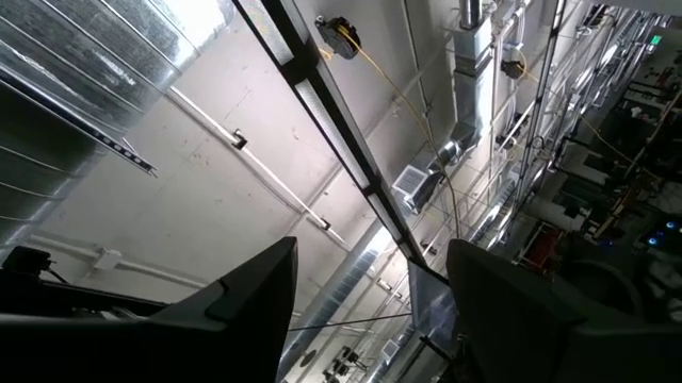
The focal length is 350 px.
> How far back from the lens is the spot at 432,49?
Approximately 3.66 m.
> Which one is closer to the lens, the spot at 634,206 or the spot at 181,162, in this image?
Looks like the spot at 181,162.
> In terms of depth, which comes first from the camera: the spot at 299,55 or the spot at 95,231?
It looks like the spot at 299,55 is nearer.
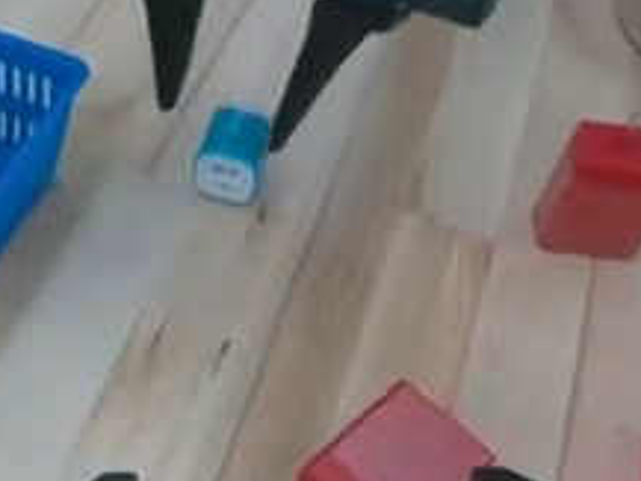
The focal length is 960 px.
> How far back from the lens is the spot at 187,10?
Approximately 0.39 m.
> Which one is closer to the lens, the spot at 84,42 or the spot at 335,275, in this image?
Looks like the spot at 335,275.
